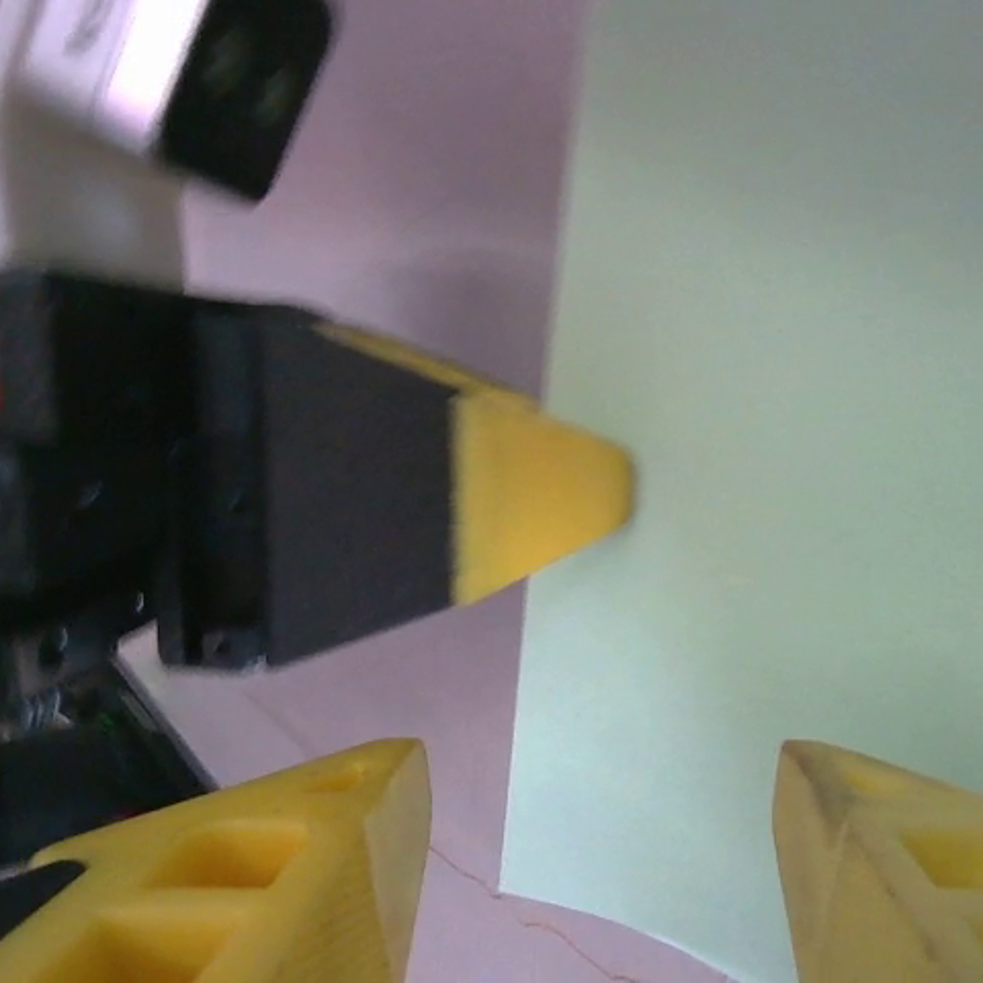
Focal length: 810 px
- the sheet at <863, 408> forward offset from the fingertips along the gripper's pointing direction: 0.07 m
- left-right and up-down from the tool axis to the sheet at <863, 408>: right 0.05 m / up 0.02 m
